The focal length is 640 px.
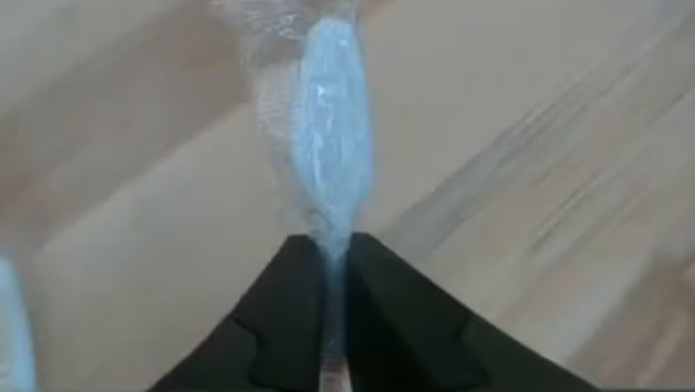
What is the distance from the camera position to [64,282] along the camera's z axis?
0.13 m

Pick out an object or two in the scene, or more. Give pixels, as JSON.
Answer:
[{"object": "wrapped toothbrush", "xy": [327, 147]}]

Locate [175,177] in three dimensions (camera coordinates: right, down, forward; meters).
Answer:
(-0.039, -0.004, 0.140)

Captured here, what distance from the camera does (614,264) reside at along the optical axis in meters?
0.17

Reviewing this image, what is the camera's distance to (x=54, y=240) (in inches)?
5.18

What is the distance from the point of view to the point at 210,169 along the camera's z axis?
0.466 ft

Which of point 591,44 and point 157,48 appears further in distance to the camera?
point 591,44

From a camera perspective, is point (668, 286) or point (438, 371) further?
point (668, 286)

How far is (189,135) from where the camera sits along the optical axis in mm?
141

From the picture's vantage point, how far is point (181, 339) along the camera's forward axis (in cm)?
13.7

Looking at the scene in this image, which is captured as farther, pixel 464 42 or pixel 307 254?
pixel 464 42

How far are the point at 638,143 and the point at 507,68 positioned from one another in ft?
0.13

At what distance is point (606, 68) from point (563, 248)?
0.05 meters

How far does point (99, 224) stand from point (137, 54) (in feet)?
0.13

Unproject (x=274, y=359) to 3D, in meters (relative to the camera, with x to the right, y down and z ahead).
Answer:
(-0.008, 0.016, 0.065)

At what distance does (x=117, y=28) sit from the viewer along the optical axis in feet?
0.46

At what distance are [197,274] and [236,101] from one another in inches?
1.57

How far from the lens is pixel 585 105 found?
0.17 metres
